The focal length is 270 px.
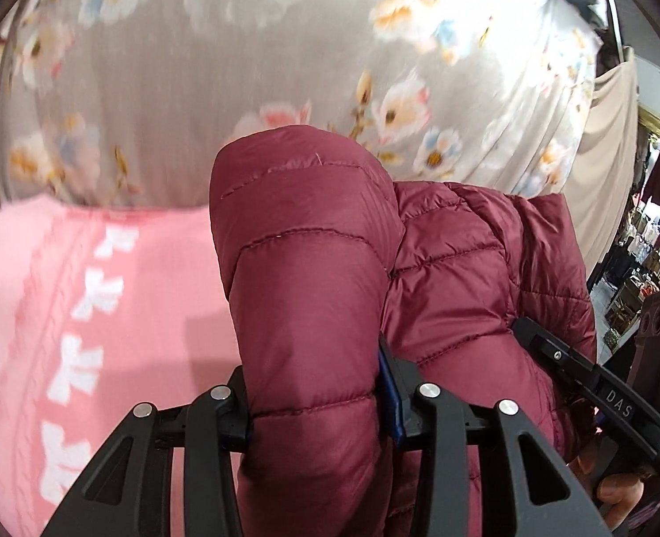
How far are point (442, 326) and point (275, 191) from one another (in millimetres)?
98

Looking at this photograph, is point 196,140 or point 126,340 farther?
point 196,140

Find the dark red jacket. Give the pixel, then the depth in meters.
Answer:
[307, 265], 0.090 meters

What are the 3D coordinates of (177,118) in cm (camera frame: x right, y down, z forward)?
(-27.4, -27.1, 38.1)

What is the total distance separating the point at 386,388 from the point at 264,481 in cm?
5.0

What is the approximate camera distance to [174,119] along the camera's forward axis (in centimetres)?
37.8

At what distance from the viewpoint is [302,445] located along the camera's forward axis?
0.065 metres

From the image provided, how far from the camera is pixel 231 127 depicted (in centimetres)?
43.3

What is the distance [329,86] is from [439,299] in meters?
0.488

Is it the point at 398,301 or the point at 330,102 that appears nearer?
the point at 398,301

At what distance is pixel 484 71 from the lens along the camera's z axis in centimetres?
48.5

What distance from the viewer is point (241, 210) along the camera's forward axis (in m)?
0.110

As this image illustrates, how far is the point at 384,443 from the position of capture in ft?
0.256

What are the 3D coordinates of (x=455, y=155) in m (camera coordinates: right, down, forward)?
(0.362, -0.326, 0.676)

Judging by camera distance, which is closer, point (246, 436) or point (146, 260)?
point (246, 436)

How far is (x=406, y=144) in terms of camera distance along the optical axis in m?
0.611

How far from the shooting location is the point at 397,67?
446 millimetres

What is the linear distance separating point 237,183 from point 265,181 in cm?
1.5

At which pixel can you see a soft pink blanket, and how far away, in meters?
(103, 318), 0.316 meters
